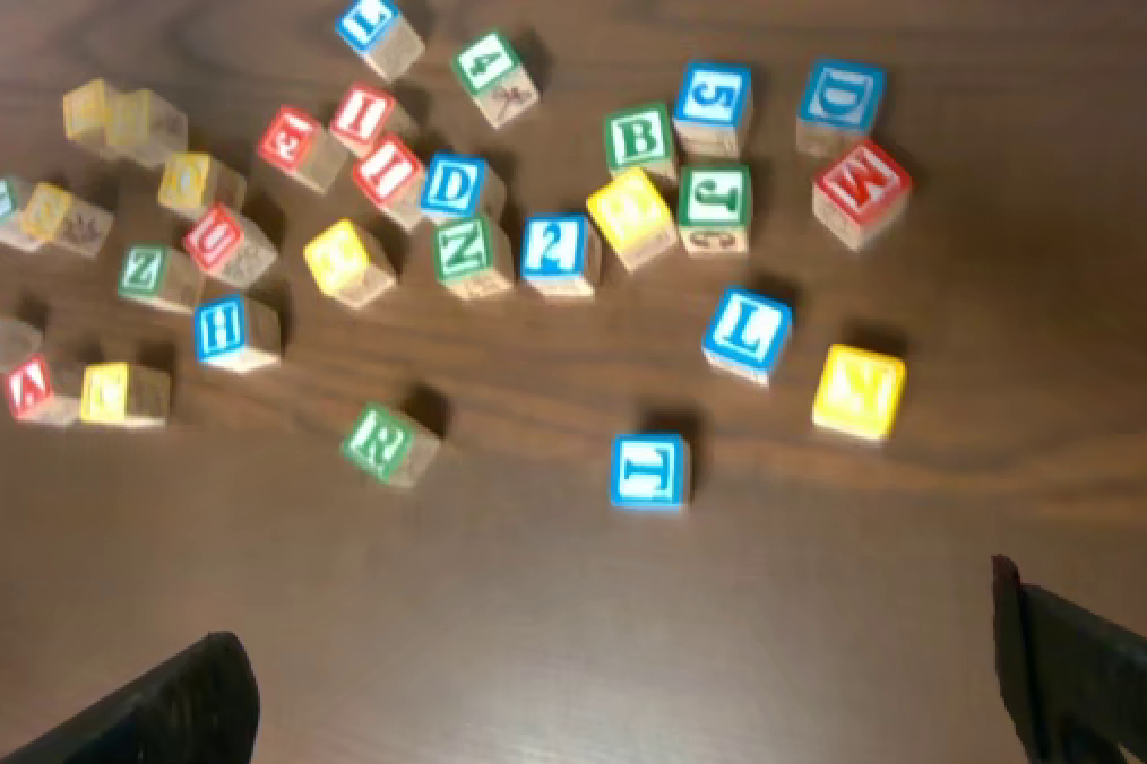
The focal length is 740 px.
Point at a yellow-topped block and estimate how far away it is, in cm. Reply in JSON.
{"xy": [856, 405], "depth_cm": 29.5}
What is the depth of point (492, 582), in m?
0.352
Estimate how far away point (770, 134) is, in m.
0.356
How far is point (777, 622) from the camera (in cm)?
31.7
